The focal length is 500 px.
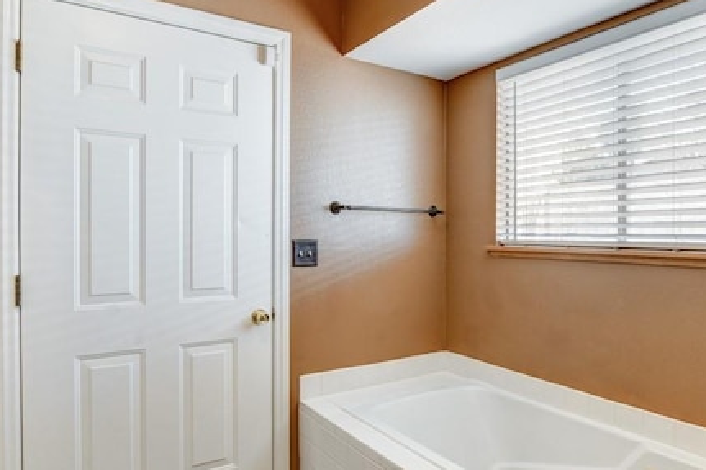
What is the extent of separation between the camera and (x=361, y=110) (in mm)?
2362

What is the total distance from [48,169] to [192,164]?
0.47 meters

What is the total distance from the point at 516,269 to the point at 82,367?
1.79 meters

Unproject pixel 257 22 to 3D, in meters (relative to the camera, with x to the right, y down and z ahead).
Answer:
(-0.40, -0.90, 2.10)

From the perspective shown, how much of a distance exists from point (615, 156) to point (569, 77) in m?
0.41

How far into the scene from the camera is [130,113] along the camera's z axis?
1.84 m

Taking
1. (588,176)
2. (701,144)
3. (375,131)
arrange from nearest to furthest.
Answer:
(701,144) < (588,176) < (375,131)

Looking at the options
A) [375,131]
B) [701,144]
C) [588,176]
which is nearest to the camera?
[701,144]

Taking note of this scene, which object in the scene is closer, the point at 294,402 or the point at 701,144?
the point at 701,144

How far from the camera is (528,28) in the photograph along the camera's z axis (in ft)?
6.38

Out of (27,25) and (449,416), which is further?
(449,416)

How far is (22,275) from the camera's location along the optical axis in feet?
5.55

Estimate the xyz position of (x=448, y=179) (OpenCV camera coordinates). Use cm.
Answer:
(52, -30, 265)

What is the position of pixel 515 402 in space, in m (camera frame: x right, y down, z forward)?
(0.72, 0.74, 2.18)

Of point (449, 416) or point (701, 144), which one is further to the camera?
point (449, 416)

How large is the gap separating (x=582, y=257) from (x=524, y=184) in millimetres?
461

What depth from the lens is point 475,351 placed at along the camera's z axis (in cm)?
248

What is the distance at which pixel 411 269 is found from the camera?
8.37 feet

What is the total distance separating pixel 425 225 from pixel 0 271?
1792 millimetres

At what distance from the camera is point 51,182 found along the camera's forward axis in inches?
67.9

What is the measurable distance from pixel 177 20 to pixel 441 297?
1.79 meters

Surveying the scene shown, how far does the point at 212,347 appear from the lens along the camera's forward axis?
2015mm

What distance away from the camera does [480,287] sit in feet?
8.03
